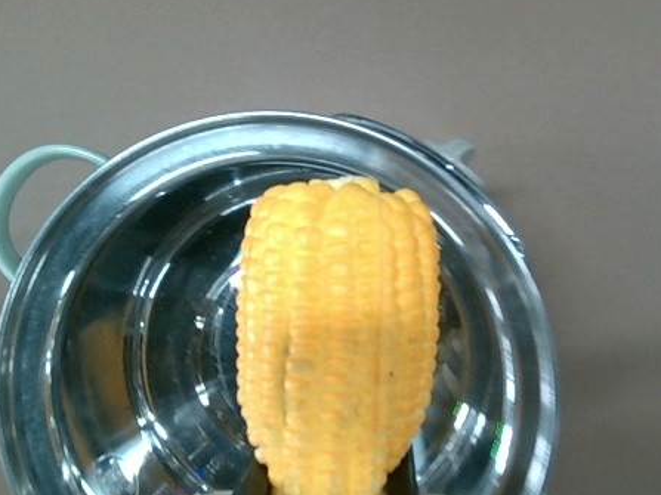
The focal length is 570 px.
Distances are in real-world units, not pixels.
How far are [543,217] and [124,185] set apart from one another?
244 millimetres

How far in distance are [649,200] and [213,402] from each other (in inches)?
11.45

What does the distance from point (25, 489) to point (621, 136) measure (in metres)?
0.37

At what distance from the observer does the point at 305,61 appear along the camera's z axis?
37.3 centimetres

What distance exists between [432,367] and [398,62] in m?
0.27

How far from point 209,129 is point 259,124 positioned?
0.02 metres

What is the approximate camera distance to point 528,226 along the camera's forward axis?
13.93 inches

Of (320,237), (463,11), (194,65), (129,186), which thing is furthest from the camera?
(194,65)

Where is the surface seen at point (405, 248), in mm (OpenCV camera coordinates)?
(17, 0, 131)

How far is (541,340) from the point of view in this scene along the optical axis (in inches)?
8.78

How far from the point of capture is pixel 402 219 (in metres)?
0.13

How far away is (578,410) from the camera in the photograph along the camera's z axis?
1.146 ft

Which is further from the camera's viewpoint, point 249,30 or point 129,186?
point 249,30

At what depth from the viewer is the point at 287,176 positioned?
268 mm

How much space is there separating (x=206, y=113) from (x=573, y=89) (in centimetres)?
23.5

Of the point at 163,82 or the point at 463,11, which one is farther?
the point at 163,82

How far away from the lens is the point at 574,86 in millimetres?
350

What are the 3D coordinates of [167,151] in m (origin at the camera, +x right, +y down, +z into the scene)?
(-0.067, -0.040, 0.244)

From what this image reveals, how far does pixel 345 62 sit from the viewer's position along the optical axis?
370 mm

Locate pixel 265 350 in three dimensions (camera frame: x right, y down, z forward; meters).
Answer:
(-0.014, 0.023, 0.128)

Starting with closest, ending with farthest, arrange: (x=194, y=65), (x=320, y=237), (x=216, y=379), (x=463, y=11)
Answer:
(x=320, y=237), (x=216, y=379), (x=463, y=11), (x=194, y=65)

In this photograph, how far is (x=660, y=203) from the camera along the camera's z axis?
0.34m

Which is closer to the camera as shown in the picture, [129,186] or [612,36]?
[129,186]
